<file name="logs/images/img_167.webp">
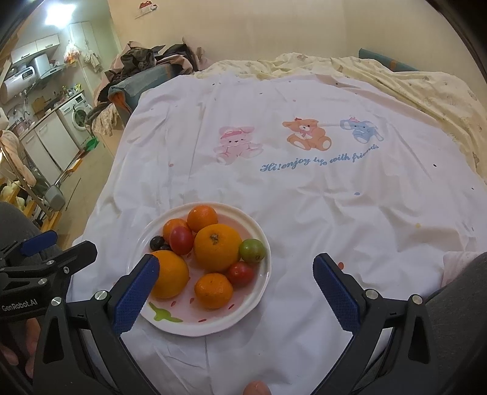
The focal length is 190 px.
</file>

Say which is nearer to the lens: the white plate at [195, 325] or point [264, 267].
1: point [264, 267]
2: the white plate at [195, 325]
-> 2
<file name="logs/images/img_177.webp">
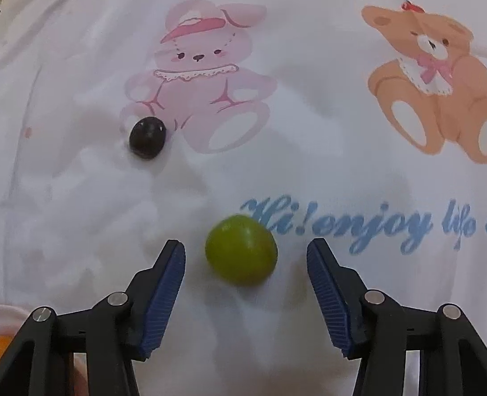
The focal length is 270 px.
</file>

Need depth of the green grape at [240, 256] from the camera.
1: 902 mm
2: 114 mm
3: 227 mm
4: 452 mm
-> 2
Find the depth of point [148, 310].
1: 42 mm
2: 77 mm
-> 2
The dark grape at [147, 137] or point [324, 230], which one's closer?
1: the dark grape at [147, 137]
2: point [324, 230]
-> 2
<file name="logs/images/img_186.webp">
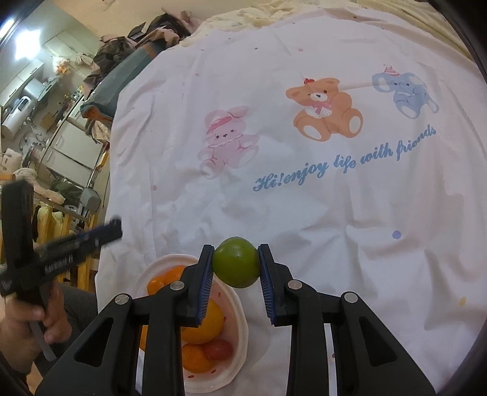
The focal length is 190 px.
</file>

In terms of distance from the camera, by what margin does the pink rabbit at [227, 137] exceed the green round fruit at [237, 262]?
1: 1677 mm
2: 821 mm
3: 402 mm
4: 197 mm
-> 4
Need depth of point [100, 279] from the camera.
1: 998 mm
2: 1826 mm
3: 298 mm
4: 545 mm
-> 3
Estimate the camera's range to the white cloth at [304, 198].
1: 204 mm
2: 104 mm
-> 1
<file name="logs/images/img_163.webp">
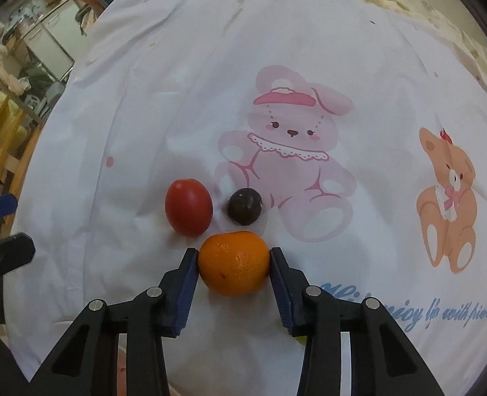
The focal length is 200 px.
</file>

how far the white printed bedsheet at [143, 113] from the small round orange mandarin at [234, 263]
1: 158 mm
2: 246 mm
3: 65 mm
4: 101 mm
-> 1
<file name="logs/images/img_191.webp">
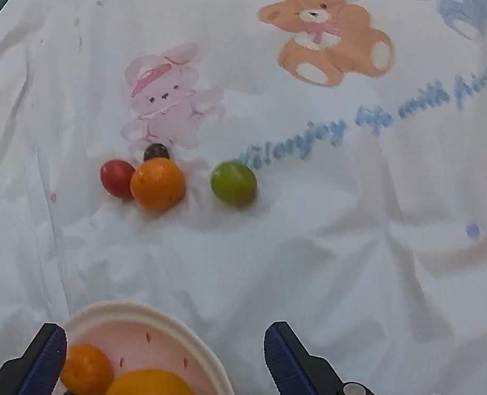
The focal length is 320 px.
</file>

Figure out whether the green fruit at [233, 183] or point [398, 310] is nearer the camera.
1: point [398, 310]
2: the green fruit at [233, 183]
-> 1
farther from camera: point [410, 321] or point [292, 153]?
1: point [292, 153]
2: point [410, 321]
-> 1
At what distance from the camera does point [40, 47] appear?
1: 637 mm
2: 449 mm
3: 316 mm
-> 2
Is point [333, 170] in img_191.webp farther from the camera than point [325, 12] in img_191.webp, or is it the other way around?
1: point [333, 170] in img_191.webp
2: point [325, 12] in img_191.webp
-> 2
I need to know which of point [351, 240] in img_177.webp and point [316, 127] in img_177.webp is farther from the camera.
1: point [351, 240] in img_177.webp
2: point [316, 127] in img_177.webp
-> 2
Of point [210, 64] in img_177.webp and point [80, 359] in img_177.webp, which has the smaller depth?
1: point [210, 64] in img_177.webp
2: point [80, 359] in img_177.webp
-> 2
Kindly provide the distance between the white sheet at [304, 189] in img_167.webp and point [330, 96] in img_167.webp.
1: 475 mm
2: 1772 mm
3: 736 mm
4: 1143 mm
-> 1
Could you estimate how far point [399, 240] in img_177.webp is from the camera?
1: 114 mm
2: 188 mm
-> 1
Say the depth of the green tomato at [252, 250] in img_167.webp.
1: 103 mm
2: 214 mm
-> 2
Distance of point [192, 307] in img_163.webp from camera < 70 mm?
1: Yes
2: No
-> 2
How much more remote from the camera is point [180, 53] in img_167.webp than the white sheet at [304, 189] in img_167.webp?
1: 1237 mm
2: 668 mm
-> 2
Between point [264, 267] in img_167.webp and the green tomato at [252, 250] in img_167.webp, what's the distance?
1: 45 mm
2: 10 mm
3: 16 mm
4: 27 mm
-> 4
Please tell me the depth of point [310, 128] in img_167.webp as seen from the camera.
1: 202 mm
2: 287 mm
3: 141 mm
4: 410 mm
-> 4
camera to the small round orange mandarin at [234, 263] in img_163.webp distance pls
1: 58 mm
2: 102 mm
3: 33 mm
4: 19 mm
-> 2
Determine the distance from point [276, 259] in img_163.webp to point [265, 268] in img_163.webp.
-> 8 mm
